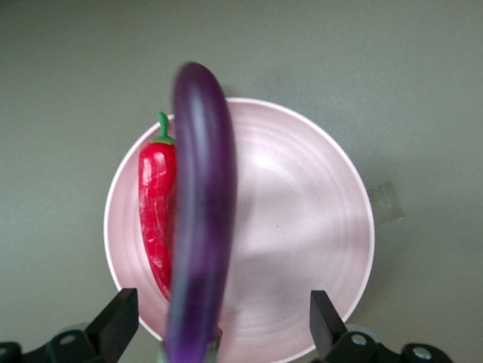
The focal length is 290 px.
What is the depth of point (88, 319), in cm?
25.2
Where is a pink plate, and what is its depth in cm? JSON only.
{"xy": [304, 230], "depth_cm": 22.0}
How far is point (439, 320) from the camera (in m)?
0.215
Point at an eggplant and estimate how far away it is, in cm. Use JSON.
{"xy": [205, 138], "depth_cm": 16.6}
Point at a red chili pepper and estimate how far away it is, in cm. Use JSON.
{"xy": [156, 174], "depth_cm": 19.9}
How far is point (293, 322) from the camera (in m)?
0.217
